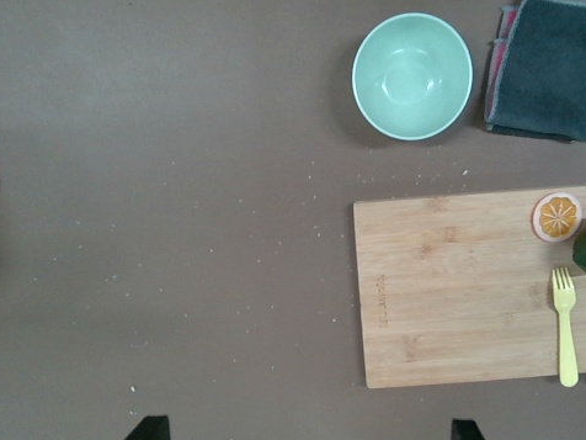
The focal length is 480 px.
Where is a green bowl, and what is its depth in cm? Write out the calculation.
Position in the image: (413, 63)
Edges: (412, 12), (412, 139)
Size in the image = 139 - 12 = 127 px
Physical size ≈ 12.2 cm
Distance = focal length * physical size / size in the image = 480 * 12.2 / 127 = 46.1 cm
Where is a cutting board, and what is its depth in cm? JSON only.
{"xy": [454, 268], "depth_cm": 56.4}
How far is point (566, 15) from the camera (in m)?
0.492
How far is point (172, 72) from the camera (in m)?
0.524
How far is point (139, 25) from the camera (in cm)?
51.2
